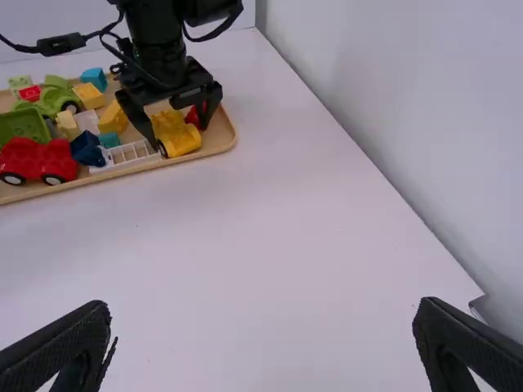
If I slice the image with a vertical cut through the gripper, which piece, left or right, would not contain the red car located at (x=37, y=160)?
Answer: right
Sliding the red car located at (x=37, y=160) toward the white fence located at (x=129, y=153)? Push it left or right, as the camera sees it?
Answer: right
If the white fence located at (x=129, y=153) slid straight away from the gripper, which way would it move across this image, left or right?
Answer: left
